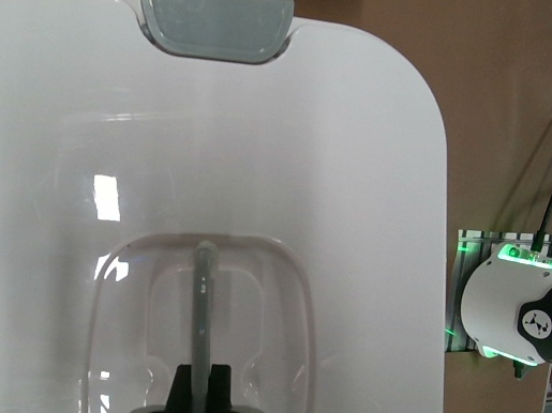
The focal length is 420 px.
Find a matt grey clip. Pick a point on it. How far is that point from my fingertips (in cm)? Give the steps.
Where the fingertips would meet: at (202, 390), depth ≈ 16.4 cm
Matt grey clip: at (217, 20), depth ≈ 17.1 cm
Forward = object depth − fingertip depth = 17.1 − 16.4 = 0.7 cm
Right of the fingertips ≈ 0.6 cm
Down from the fingertips ≈ -15.0 cm
Distance = √(forward² + right² + down²) = √(0.7² + 0.6² + (-15.0)²) = 15.0 cm
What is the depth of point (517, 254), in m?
0.64
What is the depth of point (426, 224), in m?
0.19
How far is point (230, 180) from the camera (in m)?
0.20
